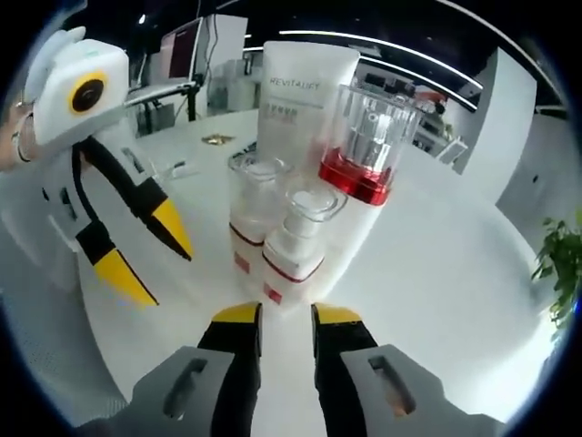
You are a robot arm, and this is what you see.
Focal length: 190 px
[request] What is the Euclidean distance between the spot at pixel (x=185, y=82) and the spot at pixel (x=161, y=114) (millimetres)? Answer in JSON.
[reply] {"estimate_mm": 1455}
[request] From the spot at pixel (x=421, y=312), how far is the spot at pixel (x=268, y=269) (millimetres)? Answer in JSON.
[reply] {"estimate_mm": 192}
[request] which one is more distant the spot at pixel (x=185, y=82) or the spot at pixel (x=268, y=269)
Answer in JSON.
[reply] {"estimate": "spot at pixel (x=185, y=82)"}
